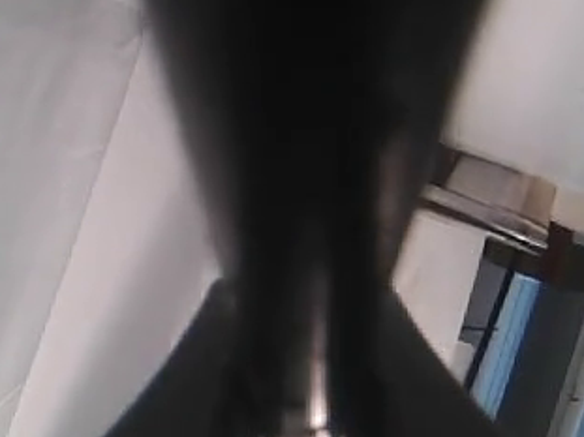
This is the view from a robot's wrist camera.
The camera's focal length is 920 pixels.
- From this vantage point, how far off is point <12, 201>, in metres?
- 0.701 m.
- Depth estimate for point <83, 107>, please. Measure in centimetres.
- 72.8 cm.
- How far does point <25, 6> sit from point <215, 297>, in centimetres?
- 57.8 cm.
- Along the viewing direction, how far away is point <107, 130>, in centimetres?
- 76.5 cm.
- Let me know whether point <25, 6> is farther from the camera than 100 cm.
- No.
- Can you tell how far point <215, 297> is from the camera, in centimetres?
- 11.1 cm.
